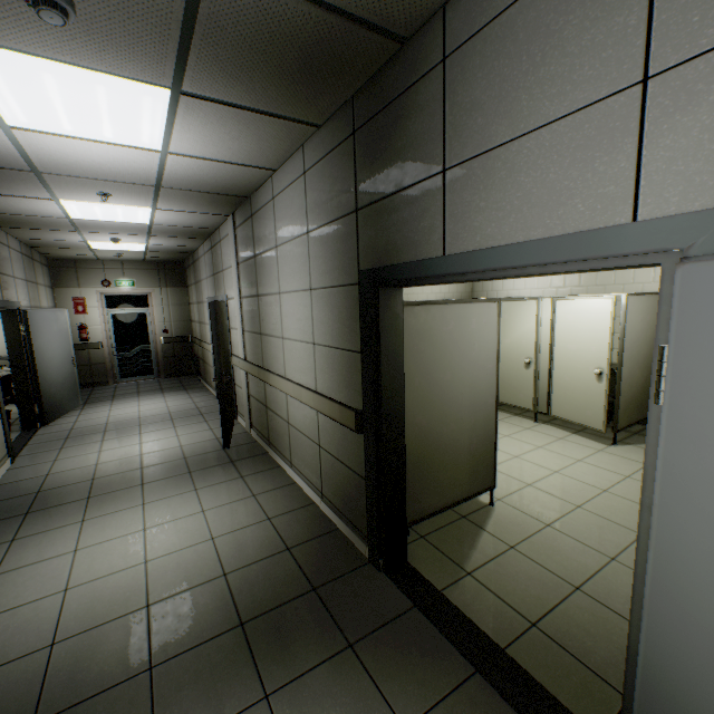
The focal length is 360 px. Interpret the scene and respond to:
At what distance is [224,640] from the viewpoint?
214 centimetres

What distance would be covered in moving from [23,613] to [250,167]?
3.87 meters

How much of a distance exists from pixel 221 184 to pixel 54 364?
17.8ft

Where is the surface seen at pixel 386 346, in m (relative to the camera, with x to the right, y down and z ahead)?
(0.20, -0.07, 2.38)

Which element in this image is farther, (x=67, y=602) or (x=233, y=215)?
(x=233, y=215)

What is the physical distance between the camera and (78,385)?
7520mm

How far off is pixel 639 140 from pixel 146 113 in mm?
2815

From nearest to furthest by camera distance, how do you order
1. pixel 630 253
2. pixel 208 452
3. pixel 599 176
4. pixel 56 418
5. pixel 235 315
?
pixel 630 253 → pixel 599 176 → pixel 208 452 → pixel 235 315 → pixel 56 418

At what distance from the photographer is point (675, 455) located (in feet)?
3.26

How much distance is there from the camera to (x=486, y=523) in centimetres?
316

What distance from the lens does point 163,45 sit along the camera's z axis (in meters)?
1.79

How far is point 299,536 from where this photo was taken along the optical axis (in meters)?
3.09

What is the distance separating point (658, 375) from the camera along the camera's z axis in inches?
42.3

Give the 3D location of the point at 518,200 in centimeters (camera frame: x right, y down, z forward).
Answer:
(65, -63, 143)

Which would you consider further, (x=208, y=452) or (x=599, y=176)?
(x=208, y=452)

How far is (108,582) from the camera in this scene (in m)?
2.63

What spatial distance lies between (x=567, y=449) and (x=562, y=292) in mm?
2923

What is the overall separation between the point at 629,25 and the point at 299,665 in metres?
3.08

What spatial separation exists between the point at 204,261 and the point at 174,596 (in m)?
6.50

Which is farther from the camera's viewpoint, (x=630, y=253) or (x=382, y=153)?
(x=382, y=153)

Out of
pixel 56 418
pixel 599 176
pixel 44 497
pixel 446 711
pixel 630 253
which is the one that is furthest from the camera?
pixel 56 418

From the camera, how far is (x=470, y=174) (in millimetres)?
1614

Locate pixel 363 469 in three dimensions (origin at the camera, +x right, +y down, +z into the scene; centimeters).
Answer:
(5, 86, 274)
